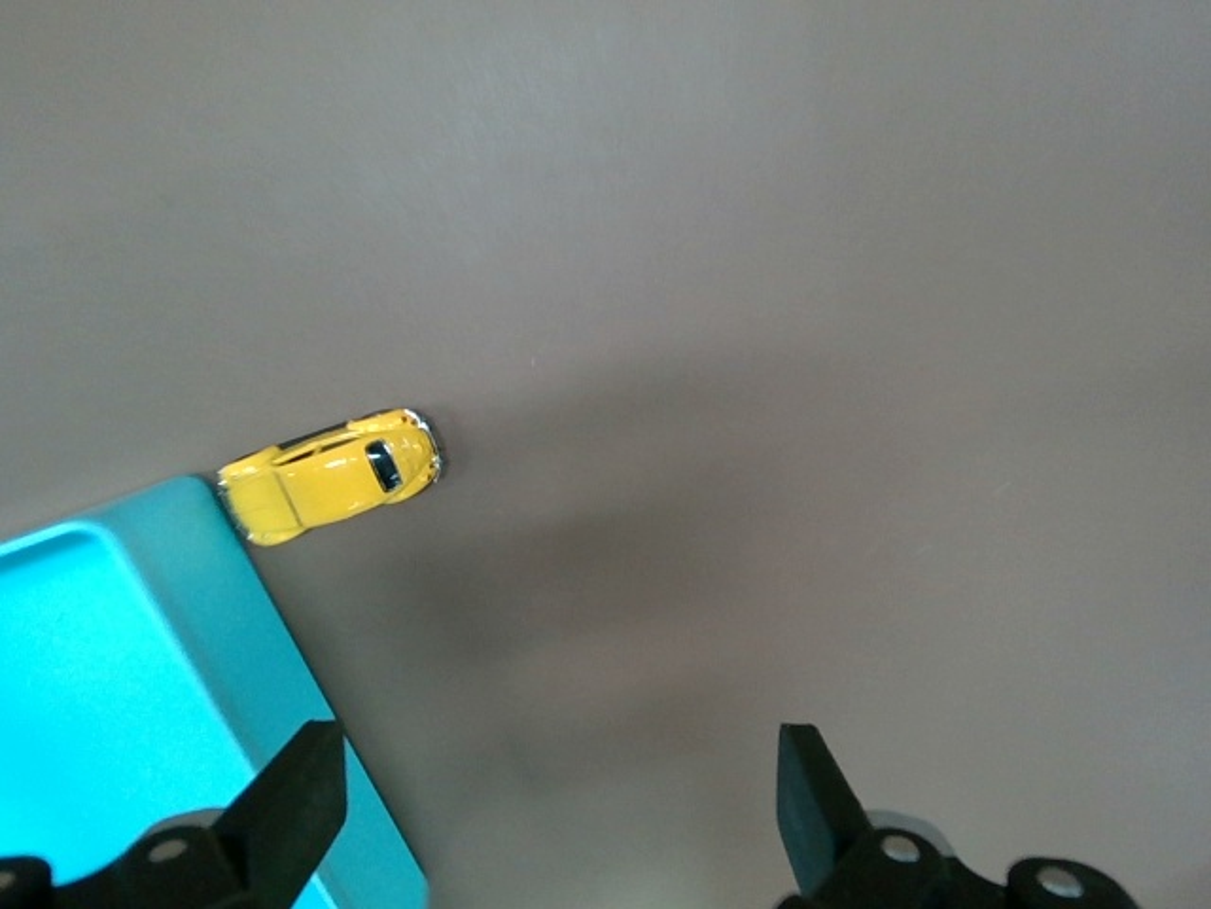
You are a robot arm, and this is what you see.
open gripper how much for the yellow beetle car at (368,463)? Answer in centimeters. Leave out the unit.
4.5
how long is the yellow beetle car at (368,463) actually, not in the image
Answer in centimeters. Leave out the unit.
11.0
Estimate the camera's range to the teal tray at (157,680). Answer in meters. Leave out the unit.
0.410
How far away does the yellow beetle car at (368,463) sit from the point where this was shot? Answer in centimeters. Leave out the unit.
36.2
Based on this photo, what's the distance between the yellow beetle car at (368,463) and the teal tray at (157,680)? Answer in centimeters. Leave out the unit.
18.9
